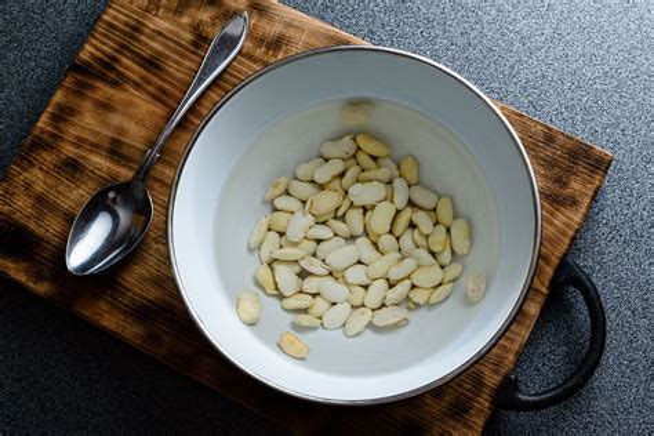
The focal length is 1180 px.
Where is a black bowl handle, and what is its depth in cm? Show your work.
Pixel: (585, 364)
Edge pixels: (533, 410), (593, 284)
Size in pixels = √((593 - 533)² + (410 - 284)²) = 140 px
Actual size ≈ 8.4 cm
Depth = focal length · actual size / size in pixels = 1180 · 8.4 / 140 = 70.8 cm
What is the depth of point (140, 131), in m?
0.71
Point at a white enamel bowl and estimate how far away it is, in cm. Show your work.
Pixel: (295, 138)
Edge pixels: (169, 221), (538, 213)
Size in pixels = √((538 - 169)² + (221 - 213)²) = 369 px
Actual size ≈ 20.8 cm
Depth = focal length · actual size / size in pixels = 1180 · 20.8 / 369 = 66.5 cm
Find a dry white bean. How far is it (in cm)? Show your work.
Pixel: (367, 193)
Edge pixels: (349, 195), (385, 191)
Size in pixels = √((385 - 349)² + (195 - 191)²) = 36 px
Actual size ≈ 2.1 cm
Depth = focal length · actual size / size in pixels = 1180 · 2.1 / 36 = 68.8 cm
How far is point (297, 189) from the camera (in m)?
0.70
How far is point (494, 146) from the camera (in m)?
0.65
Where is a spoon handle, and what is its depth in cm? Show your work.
Pixel: (200, 83)
Edge pixels: (137, 180), (246, 13)
Size in pixels = √((246 - 137)² + (180 - 13)²) = 199 px
Actual size ≈ 12.0 cm
Depth = focal length · actual size / size in pixels = 1180 · 12.0 / 199 = 71.2 cm
